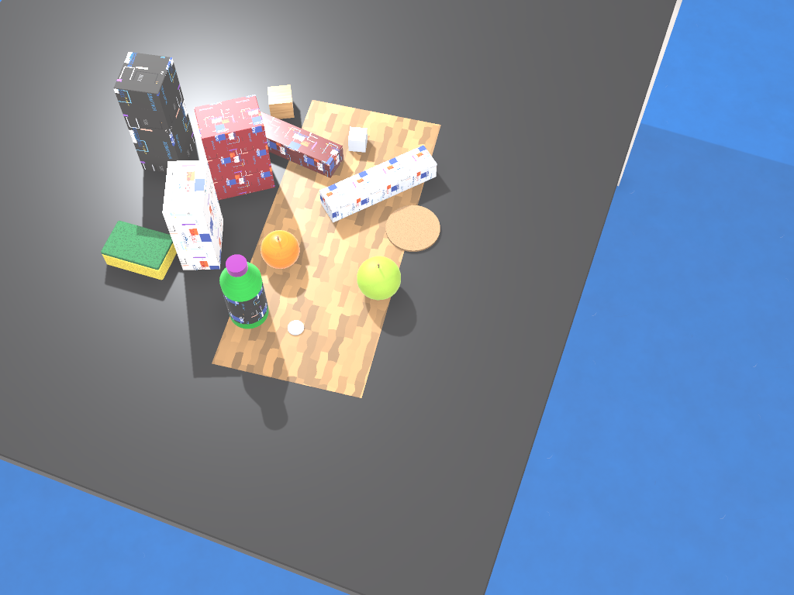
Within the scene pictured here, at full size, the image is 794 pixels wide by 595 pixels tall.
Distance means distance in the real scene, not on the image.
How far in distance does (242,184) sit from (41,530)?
87.8cm

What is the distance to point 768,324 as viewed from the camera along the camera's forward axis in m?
2.172

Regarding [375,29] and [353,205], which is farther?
[375,29]

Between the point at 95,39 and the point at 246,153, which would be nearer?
the point at 246,153

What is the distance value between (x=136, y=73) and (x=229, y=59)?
12.24 inches

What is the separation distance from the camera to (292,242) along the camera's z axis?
148.5cm

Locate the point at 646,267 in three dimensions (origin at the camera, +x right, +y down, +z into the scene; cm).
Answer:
(58.0, -7.0, 224.4)

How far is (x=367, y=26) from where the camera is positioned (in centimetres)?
177.9

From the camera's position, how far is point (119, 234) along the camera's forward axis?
4.939 ft

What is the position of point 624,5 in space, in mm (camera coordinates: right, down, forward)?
(427, -549, 1809)

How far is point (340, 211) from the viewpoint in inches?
60.88

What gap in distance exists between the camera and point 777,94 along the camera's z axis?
8.230 feet

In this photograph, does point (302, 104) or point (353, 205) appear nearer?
point (353, 205)

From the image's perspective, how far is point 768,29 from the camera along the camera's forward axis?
103.23 inches

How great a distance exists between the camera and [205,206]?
1.405 m

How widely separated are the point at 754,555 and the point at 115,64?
5.059 ft

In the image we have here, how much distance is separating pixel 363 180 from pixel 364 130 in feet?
0.365
